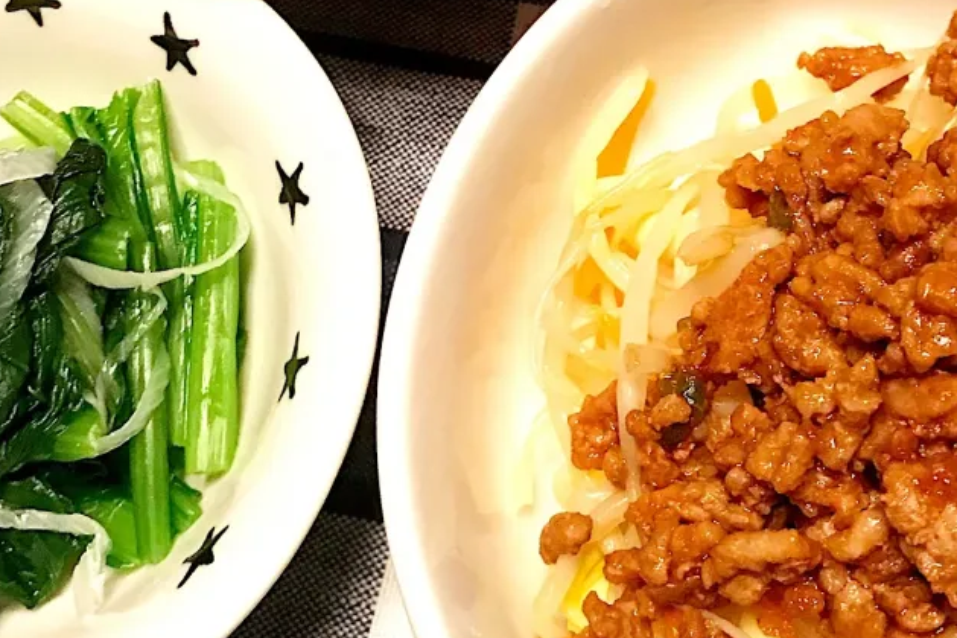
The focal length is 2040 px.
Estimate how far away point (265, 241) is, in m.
0.342
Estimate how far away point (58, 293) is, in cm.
33.4
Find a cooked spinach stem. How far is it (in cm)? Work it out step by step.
Position in the image: (163, 223)
Edge pixels: (148, 86), (181, 433)
Apparent span = √((181 - 148)² + (433 - 86)²) = 349 px
Actual span ≈ 5.9 cm
Distance from the camera = focal length × actual span / apparent span = 2040 × 5.9 / 349 = 34.5 cm
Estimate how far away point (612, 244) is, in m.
0.334
